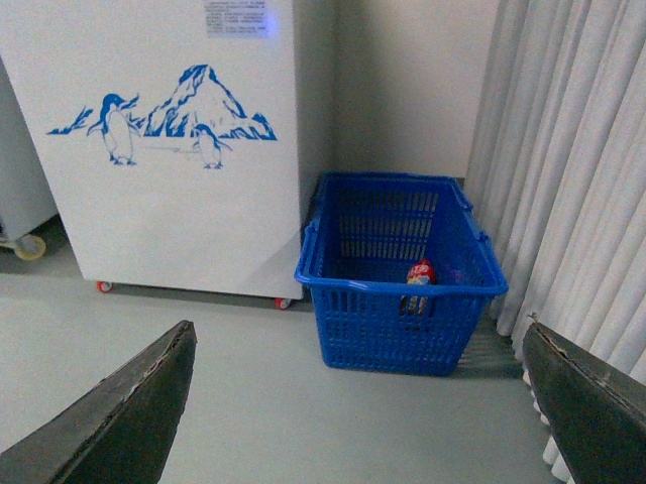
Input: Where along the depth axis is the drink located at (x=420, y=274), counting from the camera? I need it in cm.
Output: ~93.5 cm
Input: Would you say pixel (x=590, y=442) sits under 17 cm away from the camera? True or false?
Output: True
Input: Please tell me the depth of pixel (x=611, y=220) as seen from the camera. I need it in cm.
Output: ~50.9 cm
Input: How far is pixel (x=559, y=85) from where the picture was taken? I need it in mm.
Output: ~618 mm
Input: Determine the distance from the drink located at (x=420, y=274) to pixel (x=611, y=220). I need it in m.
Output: ~0.460 m
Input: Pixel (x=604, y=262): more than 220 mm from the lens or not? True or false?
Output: True
